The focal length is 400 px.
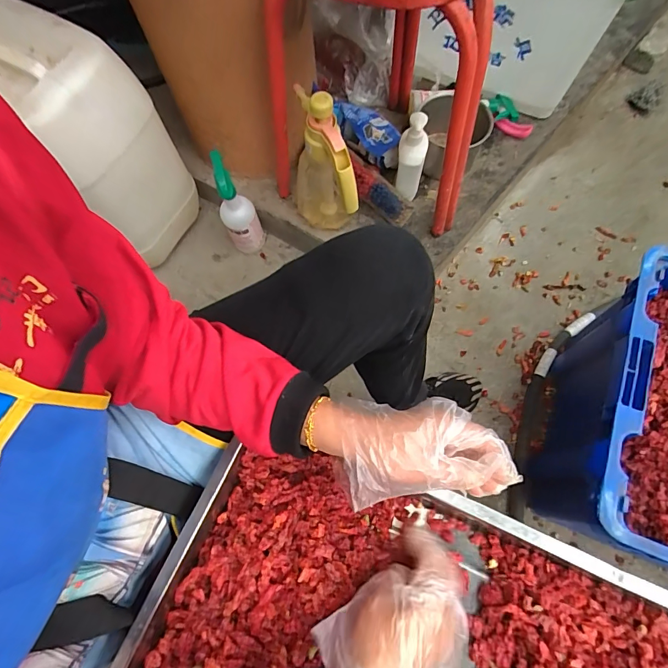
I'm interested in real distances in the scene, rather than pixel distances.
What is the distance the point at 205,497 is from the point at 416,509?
215mm

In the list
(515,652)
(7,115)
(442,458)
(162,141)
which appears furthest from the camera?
(162,141)

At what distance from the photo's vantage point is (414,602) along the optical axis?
0.966 feet

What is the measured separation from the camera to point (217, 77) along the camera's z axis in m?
0.659

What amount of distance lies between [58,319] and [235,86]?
59.3cm

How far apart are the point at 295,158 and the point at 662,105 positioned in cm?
97.8

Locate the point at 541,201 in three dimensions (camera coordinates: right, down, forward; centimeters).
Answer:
(53.6, -34.1, 101.7)

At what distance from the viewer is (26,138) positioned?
0.207m

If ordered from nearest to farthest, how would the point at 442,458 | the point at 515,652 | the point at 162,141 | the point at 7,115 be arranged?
1. the point at 7,115
2. the point at 442,458
3. the point at 515,652
4. the point at 162,141

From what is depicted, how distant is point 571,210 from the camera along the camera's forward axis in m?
1.004

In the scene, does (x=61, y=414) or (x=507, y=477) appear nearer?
(x=61, y=414)

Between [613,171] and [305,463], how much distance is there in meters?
1.094

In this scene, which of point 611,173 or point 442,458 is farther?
point 611,173

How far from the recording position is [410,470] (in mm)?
301

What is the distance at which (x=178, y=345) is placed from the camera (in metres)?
0.347

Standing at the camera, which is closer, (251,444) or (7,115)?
(7,115)

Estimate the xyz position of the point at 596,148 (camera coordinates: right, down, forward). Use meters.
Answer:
(0.675, -0.474, 1.010)

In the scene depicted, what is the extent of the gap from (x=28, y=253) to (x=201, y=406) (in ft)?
0.605

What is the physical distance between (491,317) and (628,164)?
1.868 feet

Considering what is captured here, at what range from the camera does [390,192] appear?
86.1 centimetres

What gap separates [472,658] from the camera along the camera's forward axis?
36.0 centimetres

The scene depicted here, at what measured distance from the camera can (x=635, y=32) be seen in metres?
1.145

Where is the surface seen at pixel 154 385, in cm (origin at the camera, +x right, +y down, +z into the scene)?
(-14.8, 4.3, 32.9)
